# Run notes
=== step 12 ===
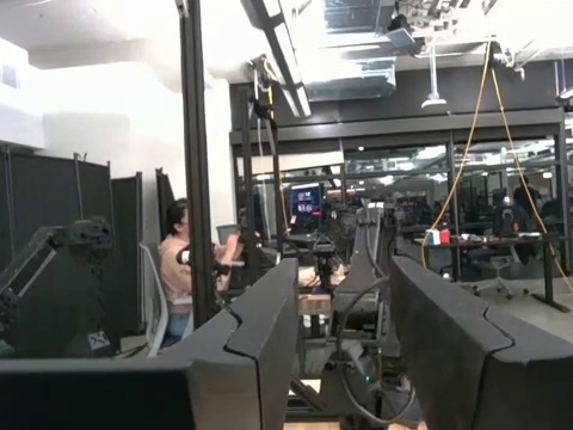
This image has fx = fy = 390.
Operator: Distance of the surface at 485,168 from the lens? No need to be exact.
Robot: approx. 4.4 m
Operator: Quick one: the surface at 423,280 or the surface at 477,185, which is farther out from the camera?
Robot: the surface at 477,185
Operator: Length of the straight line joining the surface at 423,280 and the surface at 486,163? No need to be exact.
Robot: approx. 5.0 m
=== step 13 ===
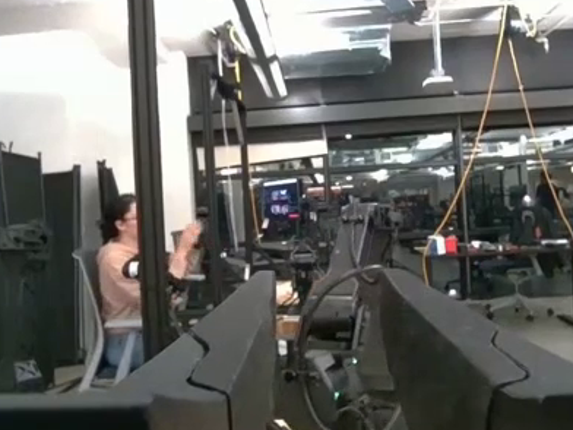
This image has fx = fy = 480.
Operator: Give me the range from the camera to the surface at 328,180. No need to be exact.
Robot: approx. 4.9 m
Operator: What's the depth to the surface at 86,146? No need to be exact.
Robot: approx. 3.7 m
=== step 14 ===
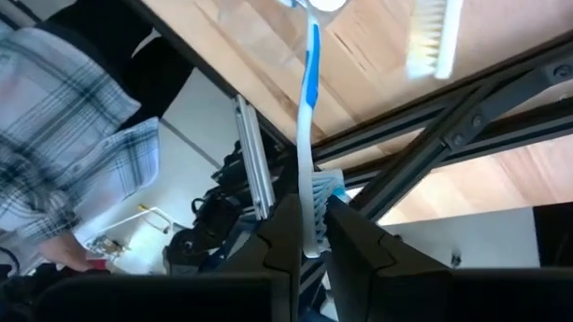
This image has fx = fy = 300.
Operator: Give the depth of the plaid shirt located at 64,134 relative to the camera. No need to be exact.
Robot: approx. 0.6 m
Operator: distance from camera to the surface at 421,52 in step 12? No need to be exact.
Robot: approx. 3.9 m
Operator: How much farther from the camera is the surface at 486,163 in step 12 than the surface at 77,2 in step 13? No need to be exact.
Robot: 0.7 m
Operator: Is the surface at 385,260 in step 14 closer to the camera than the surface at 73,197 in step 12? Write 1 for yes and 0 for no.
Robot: 1
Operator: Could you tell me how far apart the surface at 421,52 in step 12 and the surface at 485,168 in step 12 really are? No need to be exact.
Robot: approx. 1.6 m
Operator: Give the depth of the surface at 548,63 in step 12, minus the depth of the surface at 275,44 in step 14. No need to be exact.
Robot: 3.9 m
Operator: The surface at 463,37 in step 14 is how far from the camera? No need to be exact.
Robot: approx. 0.2 m
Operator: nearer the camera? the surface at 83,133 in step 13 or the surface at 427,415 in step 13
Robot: the surface at 427,415 in step 13
